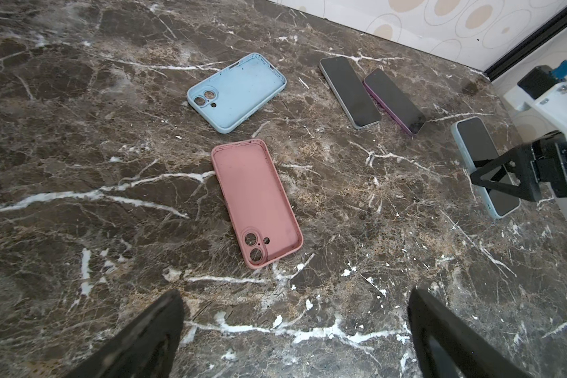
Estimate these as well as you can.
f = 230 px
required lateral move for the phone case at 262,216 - Left.
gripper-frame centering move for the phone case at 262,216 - Left 1.6 in / down 3.2 in.
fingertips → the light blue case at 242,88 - 12.5 in.
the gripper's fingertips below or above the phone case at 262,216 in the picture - Below.
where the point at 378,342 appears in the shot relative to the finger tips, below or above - Below.
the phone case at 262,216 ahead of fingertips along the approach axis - 6.7 in.
